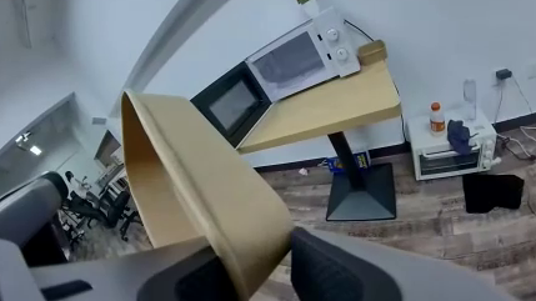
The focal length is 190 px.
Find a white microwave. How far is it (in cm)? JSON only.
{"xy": [316, 51], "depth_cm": 68.9}
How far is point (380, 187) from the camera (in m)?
1.03
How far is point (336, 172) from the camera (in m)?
1.33
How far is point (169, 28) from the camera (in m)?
1.16
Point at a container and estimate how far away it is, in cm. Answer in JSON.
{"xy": [436, 115], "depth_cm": 71.0}
